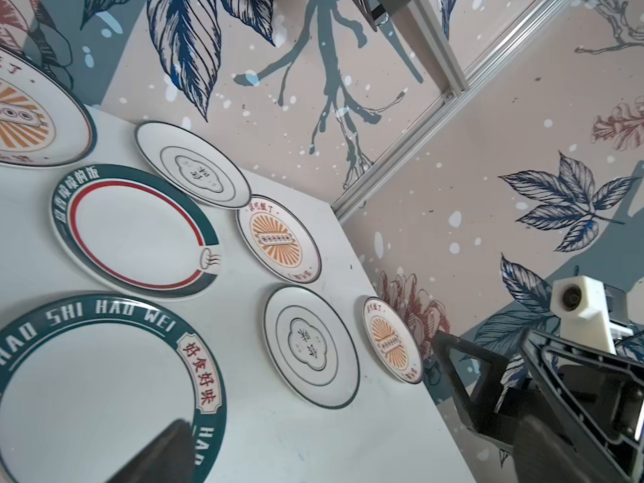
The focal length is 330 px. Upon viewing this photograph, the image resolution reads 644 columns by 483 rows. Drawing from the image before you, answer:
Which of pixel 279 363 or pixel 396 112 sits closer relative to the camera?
pixel 279 363

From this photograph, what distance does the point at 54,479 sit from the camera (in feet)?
0.780

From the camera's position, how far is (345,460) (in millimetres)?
409

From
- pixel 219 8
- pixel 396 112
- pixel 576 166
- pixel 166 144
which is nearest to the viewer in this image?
pixel 219 8

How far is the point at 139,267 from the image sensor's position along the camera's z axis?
1.239 feet

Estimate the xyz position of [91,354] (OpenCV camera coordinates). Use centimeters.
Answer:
(-19.1, 8.9, 29.8)

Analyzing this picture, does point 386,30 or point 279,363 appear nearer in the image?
point 279,363

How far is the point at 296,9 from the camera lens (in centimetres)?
51.5

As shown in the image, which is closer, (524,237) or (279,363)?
(279,363)

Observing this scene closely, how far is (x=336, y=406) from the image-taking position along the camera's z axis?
444 mm

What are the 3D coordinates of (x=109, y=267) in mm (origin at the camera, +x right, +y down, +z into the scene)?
(-207, 24, 350)

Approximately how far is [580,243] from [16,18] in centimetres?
85.7

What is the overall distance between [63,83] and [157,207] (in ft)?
0.645

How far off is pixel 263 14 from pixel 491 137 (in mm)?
508

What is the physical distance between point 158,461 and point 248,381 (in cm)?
32.5

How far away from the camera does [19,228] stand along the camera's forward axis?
0.320m

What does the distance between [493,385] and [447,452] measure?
0.389m

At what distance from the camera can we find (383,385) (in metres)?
0.561

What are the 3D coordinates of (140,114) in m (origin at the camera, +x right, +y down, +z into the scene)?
(-0.271, -0.179, 0.535)

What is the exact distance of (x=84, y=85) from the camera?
0.477 meters

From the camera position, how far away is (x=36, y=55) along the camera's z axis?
43.4 cm

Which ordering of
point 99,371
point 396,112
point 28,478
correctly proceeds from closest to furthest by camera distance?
point 28,478
point 99,371
point 396,112

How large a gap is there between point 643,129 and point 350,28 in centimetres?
53.1
